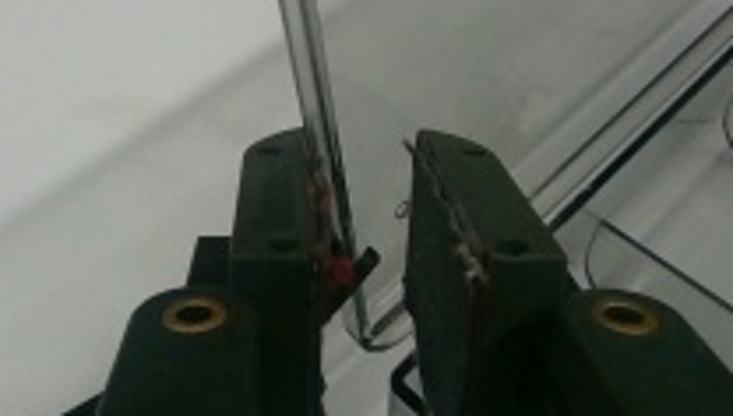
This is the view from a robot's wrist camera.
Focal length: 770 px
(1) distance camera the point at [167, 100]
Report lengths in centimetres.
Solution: 21.2
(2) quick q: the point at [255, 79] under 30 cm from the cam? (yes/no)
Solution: Yes.
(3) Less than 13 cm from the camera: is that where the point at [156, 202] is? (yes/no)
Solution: No.
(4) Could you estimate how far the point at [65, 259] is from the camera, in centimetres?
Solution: 18.1
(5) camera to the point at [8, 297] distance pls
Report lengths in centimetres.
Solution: 17.4
